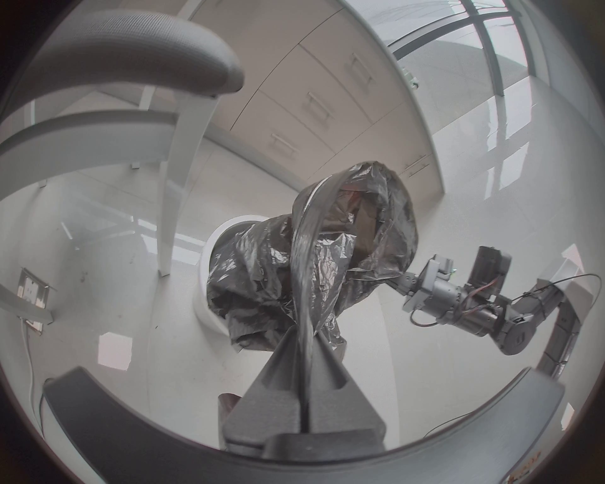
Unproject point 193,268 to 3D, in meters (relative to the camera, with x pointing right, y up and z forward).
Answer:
(-0.302, -0.072, 0.391)

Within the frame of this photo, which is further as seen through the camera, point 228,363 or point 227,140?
point 227,140

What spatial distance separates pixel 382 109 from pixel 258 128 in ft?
1.774

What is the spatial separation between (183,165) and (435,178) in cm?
125.2

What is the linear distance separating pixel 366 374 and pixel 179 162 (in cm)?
103.6

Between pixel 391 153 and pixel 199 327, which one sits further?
pixel 391 153

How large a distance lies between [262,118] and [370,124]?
470 mm

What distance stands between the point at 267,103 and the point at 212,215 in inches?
18.98

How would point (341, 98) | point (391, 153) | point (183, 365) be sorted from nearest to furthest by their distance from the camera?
1. point (183, 365)
2. point (341, 98)
3. point (391, 153)

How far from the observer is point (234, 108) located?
505 mm

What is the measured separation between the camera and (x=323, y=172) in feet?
2.692

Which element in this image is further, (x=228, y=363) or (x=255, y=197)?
(x=255, y=197)

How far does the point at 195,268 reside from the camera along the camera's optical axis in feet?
1.292

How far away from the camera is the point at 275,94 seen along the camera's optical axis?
18.77 inches

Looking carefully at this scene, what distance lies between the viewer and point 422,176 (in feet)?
2.730

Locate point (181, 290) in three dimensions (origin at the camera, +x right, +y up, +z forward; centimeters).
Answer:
(-31.0, -12.3, 34.0)

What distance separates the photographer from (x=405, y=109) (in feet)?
1.692

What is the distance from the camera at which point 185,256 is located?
38.7 cm

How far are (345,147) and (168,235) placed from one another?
77.7 centimetres

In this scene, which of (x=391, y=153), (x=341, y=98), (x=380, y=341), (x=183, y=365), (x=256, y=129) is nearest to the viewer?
(x=183, y=365)

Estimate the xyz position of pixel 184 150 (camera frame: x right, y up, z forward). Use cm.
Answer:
(-10.4, 8.0, 11.0)

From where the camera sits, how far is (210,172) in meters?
0.576

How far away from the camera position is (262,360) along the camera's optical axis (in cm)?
40.1
